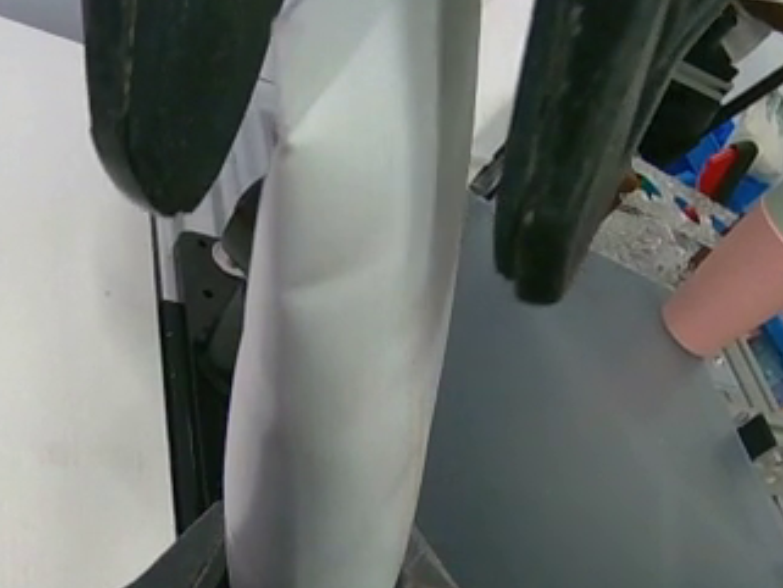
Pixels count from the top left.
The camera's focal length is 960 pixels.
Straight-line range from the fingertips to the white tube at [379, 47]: 84 mm.
